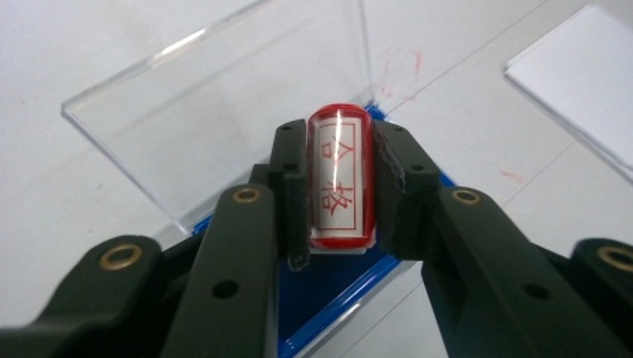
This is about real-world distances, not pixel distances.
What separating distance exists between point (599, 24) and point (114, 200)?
1.213 ft

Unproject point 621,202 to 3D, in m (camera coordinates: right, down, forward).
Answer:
(0.187, 0.014, 0.197)

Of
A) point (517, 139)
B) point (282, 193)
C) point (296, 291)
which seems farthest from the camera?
point (517, 139)

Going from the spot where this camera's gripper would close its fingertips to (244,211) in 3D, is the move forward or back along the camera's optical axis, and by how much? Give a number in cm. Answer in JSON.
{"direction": "back", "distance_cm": 3.4}

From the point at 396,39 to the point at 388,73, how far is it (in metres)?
0.033

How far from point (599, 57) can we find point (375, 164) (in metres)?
0.242

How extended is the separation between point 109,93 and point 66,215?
8.8cm

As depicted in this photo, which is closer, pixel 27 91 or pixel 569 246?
pixel 569 246

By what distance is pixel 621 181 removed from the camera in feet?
0.664

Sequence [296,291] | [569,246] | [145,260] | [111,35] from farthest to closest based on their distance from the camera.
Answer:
[111,35]
[569,246]
[296,291]
[145,260]

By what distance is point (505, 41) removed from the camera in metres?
0.244

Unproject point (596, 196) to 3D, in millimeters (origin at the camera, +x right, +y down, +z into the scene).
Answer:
(173, 10, 199)

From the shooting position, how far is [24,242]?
18.6 centimetres

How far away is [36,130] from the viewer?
0.213 meters

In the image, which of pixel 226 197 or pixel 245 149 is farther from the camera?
pixel 245 149

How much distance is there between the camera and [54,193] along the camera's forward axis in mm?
197

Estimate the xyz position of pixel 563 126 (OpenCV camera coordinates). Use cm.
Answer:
(16.6, -3.6, 21.6)

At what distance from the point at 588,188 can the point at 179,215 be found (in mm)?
252

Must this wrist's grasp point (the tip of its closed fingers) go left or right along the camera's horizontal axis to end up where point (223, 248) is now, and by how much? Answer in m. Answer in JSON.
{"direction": "left", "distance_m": 0.023}

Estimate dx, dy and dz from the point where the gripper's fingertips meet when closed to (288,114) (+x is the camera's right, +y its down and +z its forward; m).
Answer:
(-0.024, -0.040, 0.112)

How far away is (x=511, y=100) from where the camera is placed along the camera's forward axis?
22.5cm

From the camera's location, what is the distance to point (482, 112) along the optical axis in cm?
22.1

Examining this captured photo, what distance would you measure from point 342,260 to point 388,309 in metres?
0.038

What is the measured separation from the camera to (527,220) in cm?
19.3

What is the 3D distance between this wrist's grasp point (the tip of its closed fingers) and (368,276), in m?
0.083

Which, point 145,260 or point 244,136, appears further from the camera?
point 244,136

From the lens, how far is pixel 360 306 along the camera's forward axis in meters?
0.175
